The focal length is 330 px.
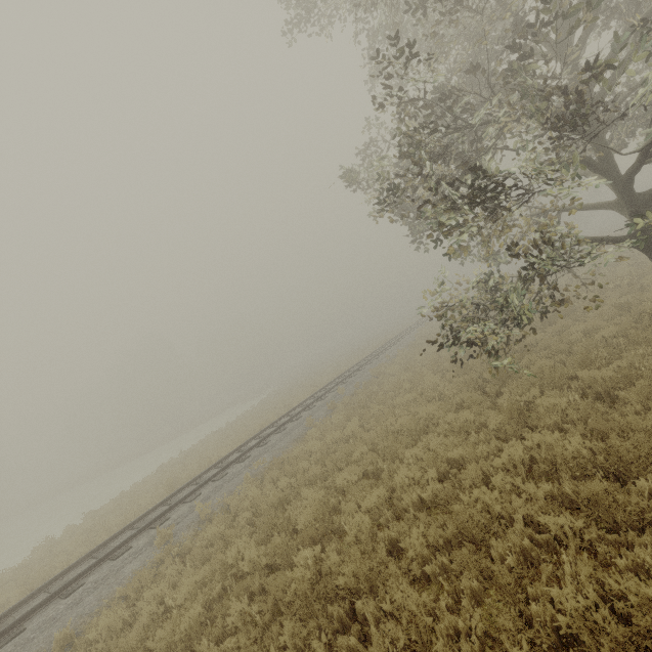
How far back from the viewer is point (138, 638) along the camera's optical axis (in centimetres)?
577

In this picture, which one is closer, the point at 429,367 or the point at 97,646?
the point at 97,646

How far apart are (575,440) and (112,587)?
1080cm

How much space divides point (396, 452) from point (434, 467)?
171 centimetres

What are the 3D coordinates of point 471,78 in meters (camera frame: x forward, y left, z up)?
(10.69, -4.73, 8.06)

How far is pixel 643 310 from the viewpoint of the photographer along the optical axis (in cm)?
956

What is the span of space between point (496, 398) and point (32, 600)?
14258 mm

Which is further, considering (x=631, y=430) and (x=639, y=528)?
(x=631, y=430)

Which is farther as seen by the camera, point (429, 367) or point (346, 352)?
point (346, 352)

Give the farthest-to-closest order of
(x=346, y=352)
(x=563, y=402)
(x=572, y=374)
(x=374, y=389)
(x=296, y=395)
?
1. (x=346, y=352)
2. (x=296, y=395)
3. (x=374, y=389)
4. (x=572, y=374)
5. (x=563, y=402)

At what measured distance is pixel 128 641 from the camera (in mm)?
5669

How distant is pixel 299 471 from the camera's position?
10.2m

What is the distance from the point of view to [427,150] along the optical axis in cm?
632

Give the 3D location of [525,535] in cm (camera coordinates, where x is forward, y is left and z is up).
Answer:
(439, -268, -283)

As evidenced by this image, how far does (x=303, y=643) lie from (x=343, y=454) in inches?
239

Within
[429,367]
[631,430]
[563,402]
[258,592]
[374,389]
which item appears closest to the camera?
[631,430]

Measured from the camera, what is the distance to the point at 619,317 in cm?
1022

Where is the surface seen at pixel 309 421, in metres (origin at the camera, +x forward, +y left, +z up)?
(14.65, 0.74, -4.28)

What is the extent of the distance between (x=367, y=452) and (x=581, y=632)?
572 centimetres
